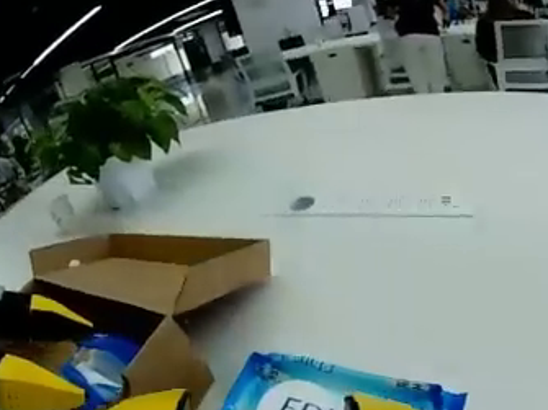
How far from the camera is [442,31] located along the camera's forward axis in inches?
91.09

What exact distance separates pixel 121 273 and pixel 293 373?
0.867 feet

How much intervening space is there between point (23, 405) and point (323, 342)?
0.24 meters

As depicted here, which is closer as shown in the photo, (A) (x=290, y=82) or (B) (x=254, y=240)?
(B) (x=254, y=240)

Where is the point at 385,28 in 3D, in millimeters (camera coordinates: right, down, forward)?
(924, -1491, 2524)

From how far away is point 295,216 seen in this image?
1.642 ft

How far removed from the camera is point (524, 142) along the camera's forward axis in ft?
1.63

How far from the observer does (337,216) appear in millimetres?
467

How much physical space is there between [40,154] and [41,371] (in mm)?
674

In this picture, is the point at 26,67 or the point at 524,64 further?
the point at 26,67

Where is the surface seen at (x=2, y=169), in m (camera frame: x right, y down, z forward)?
(-4.559, -0.725, 4.515)

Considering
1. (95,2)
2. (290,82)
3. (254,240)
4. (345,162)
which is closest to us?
(254,240)

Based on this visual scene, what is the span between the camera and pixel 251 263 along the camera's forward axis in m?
0.34

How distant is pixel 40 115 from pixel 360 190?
6532 mm

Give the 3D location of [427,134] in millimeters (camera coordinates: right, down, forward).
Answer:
(300, -142, 624)

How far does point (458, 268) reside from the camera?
31.5 cm

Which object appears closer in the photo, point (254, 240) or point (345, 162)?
point (254, 240)

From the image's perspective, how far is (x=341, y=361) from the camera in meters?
0.27

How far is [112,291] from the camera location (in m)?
0.32

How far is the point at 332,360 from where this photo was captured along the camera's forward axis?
0.27m

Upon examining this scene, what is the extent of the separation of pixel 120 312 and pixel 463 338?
1.014 ft

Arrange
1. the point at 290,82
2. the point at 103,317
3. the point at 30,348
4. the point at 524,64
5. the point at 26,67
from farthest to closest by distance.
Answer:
the point at 26,67 → the point at 290,82 → the point at 524,64 → the point at 103,317 → the point at 30,348

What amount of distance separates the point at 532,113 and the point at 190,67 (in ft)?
19.50
